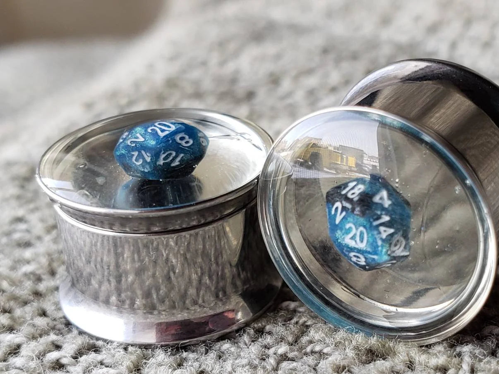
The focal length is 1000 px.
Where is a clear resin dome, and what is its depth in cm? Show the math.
Pixel: (376, 225)
Edges: (281, 136), (475, 312)
Apparent size = √((475 − 281)² + (312 − 136)²) = 262 px
Actual size ≈ 2.6 cm
Distance = focal length × actual size / apparent size = 1000 × 2.6 / 262 = 9.9 cm
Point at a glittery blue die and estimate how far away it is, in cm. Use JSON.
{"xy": [369, 222], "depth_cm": 9.8}
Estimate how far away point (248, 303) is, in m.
0.109
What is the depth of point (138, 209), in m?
0.098
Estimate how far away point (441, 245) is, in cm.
10.0
